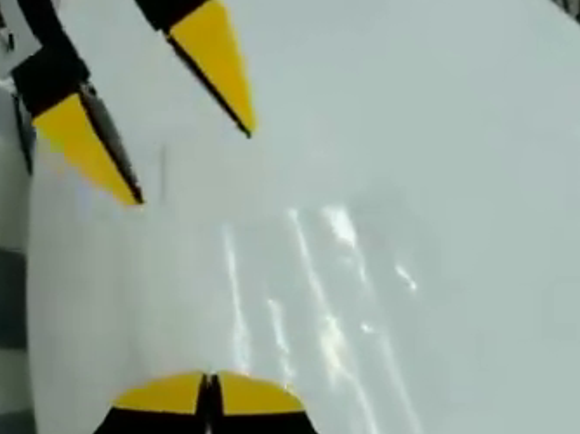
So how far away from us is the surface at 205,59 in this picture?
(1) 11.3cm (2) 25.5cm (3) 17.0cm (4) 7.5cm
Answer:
1
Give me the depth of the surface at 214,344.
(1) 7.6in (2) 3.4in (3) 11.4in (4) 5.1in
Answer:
1
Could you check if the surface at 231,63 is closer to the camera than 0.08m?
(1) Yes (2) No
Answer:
2
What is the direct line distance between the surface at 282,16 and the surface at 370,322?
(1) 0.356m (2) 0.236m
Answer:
1
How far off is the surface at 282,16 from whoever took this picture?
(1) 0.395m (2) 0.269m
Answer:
1
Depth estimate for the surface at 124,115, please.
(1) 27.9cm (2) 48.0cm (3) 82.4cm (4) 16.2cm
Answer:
1
